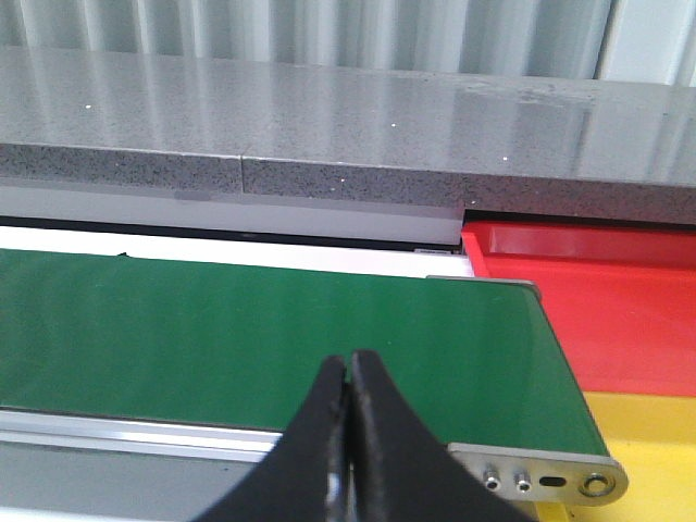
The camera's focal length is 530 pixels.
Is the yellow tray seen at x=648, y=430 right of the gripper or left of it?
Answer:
From the hand's current position, the yellow tray seen at x=648, y=430 is to the right.
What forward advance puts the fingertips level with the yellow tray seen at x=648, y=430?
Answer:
For the fingertips to be even with the yellow tray seen at x=648, y=430, the arm must advance 7.0 in.
